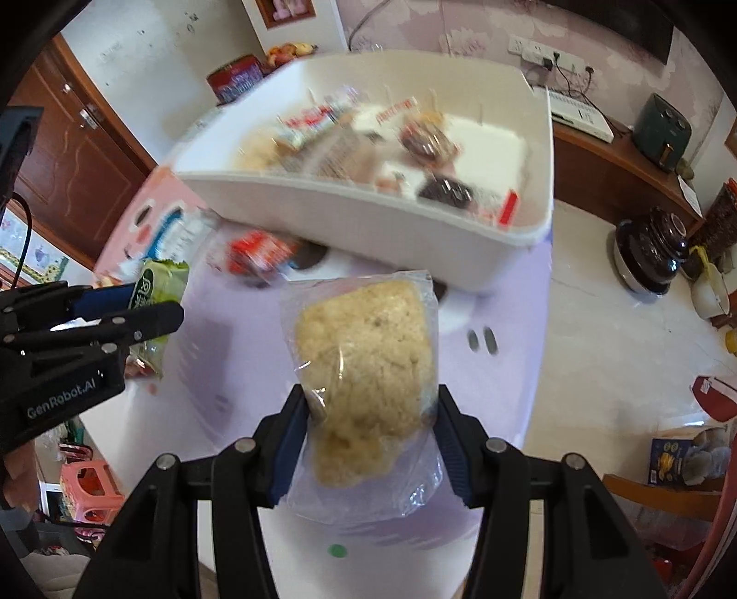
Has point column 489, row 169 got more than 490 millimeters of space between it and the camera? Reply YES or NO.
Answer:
NO
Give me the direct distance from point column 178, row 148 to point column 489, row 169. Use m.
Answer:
~0.57 meters
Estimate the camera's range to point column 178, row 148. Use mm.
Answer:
~396 millimeters
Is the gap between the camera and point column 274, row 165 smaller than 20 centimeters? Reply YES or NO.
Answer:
NO
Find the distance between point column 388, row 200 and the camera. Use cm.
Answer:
~13 centimeters
